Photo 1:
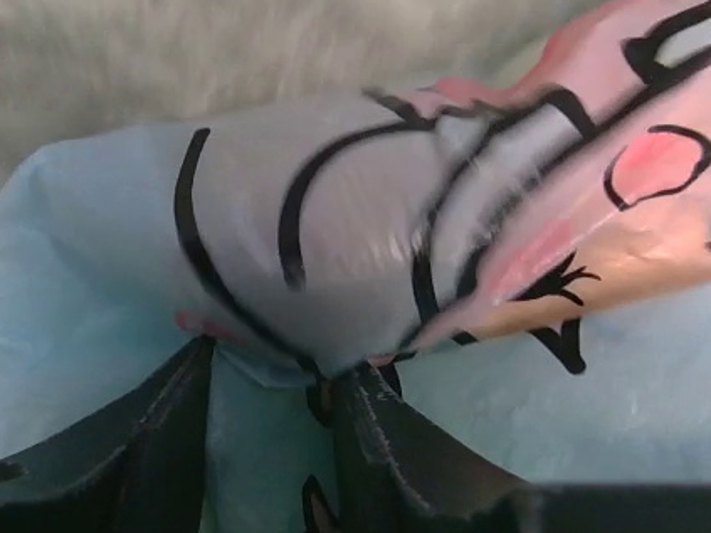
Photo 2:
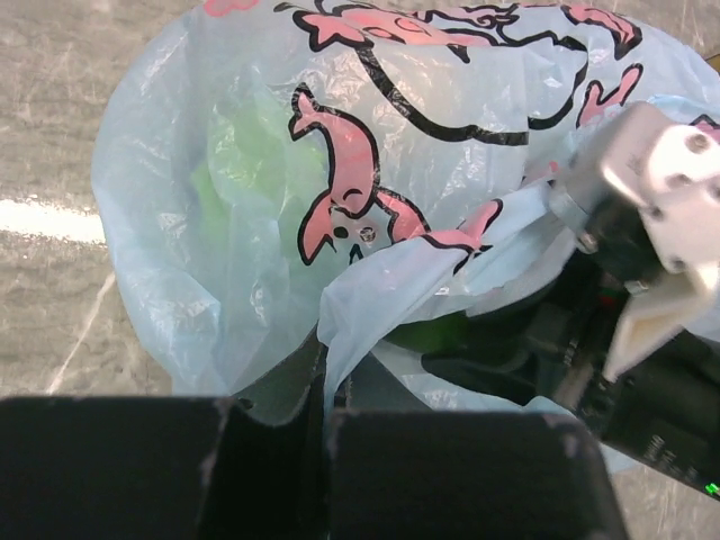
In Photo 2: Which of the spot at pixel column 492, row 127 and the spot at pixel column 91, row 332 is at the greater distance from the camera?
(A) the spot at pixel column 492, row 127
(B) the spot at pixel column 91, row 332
B
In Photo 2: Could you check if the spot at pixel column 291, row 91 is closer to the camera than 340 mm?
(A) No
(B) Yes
B
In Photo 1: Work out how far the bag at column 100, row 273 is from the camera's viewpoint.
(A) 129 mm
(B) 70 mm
A
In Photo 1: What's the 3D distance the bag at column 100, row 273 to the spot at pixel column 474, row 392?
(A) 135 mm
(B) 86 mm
B
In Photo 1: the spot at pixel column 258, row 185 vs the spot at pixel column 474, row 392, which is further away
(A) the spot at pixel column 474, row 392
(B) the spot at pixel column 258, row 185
A
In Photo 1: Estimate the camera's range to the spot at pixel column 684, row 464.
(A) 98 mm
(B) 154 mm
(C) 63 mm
B
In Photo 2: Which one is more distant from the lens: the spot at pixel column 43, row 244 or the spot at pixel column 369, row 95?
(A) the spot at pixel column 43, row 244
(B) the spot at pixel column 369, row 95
A
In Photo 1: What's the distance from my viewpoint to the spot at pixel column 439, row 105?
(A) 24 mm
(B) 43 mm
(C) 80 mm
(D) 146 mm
D
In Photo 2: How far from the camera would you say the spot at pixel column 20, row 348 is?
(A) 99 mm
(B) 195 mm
B
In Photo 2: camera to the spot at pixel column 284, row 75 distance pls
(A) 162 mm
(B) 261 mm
A
